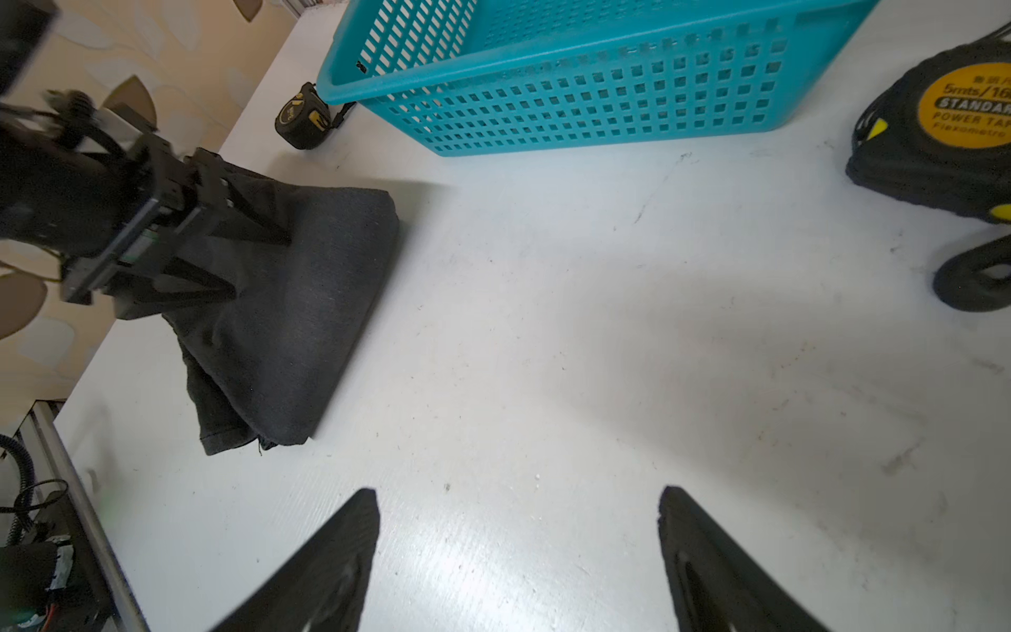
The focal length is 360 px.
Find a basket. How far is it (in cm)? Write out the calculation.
Position in the image: (486, 75)
Edges: (318, 77), (817, 77)
Apparent size = 817 - 318 = 499 px
Physical size ≈ 30.4 cm
Distance = focal length · physical size / apparent size = 360 · 30.4 / 499 = 21.9 cm
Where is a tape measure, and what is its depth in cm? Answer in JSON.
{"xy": [303, 124], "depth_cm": 40.3}
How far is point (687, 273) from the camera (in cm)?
21.4
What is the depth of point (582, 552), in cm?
18.8
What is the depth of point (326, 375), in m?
0.274
